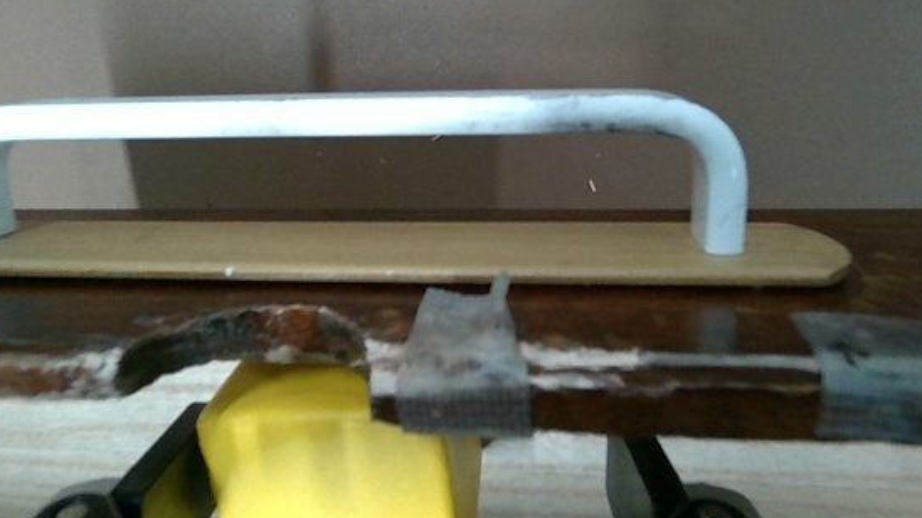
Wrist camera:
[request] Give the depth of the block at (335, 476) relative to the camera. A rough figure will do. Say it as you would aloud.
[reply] Five inches.
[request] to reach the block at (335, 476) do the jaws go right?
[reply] No.
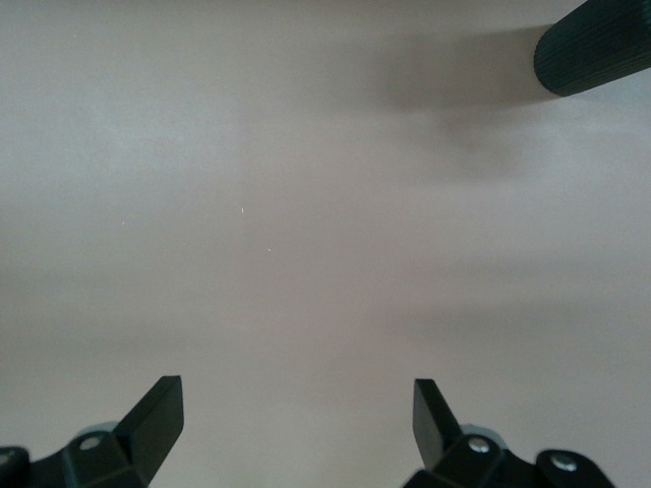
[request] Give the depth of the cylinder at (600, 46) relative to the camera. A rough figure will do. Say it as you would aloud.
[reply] Fifteen inches.
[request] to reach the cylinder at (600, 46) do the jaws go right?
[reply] Yes.
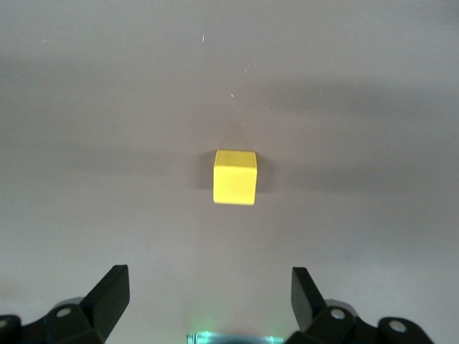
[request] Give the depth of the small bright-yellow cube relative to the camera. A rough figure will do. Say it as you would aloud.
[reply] Twelve inches.
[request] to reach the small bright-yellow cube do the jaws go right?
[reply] Yes.
